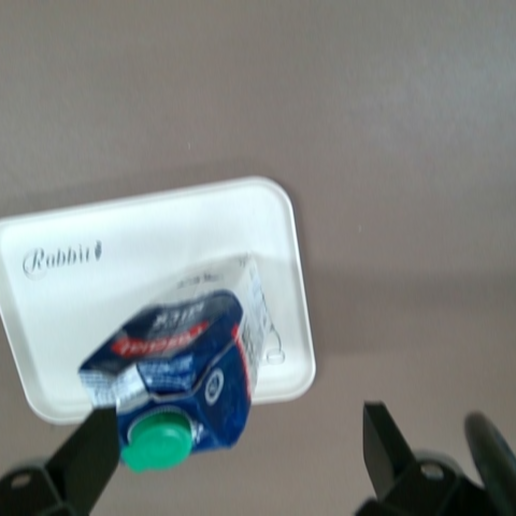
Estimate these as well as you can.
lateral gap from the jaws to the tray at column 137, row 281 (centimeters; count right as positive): -11.3
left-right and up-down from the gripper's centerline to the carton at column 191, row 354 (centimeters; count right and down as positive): (-2.6, -0.9)
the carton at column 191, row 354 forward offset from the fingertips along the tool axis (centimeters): 4.1
